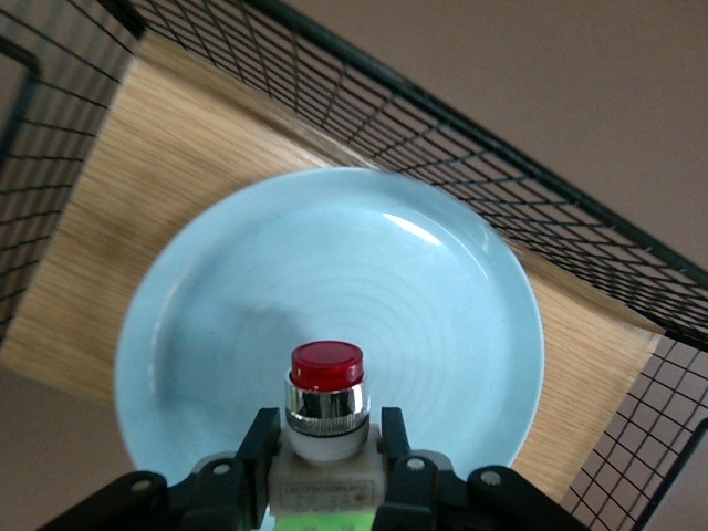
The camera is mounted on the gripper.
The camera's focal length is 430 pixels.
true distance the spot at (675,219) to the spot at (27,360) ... 50 cm.
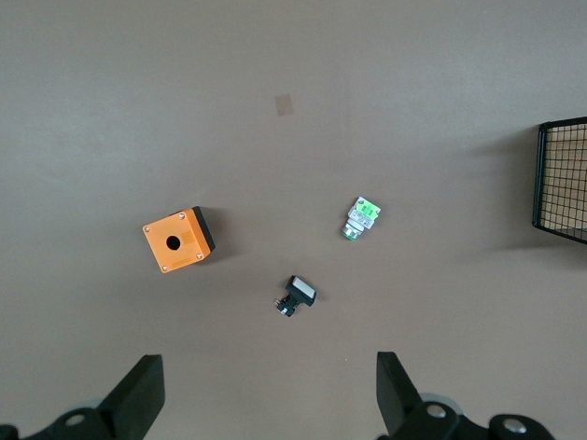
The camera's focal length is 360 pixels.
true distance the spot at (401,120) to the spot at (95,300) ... 59 cm.
